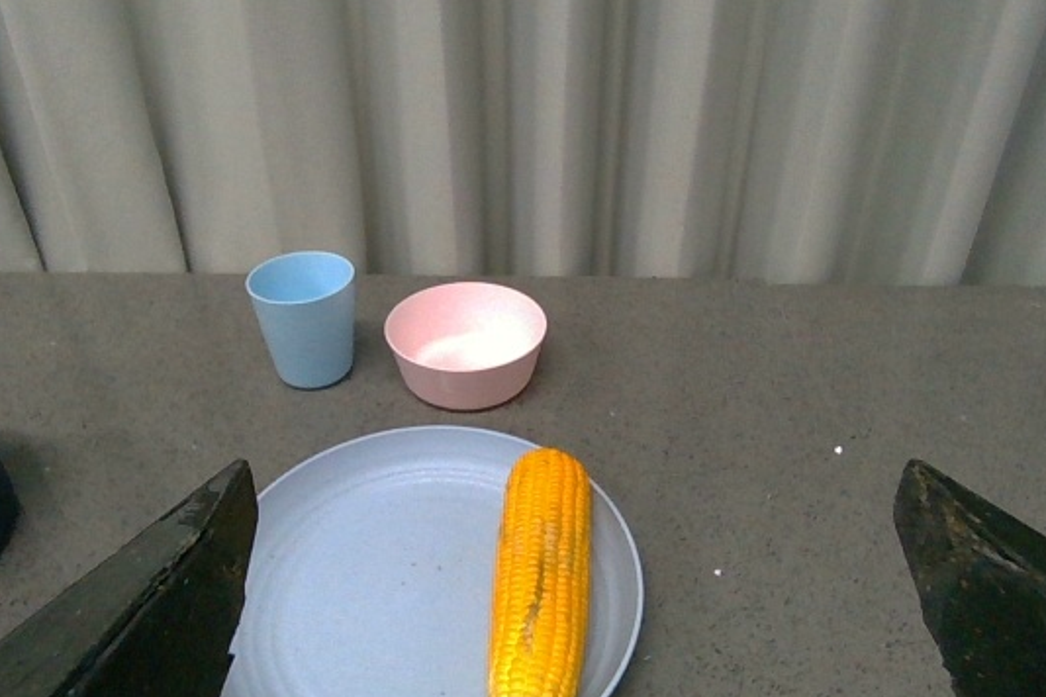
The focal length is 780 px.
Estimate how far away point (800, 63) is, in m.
0.657
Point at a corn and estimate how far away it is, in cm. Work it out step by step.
Location: (541, 594)
Endpoints: (494, 594), (588, 600)
Size in the image = √((588 - 494)² + (600 - 594)²) = 94 px
Actual size ≈ 4.6 cm
Depth = focal length × actual size / size in the image = 780 × 4.6 / 94 = 38.2 cm
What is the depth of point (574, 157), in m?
0.695
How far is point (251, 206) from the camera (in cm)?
71.4
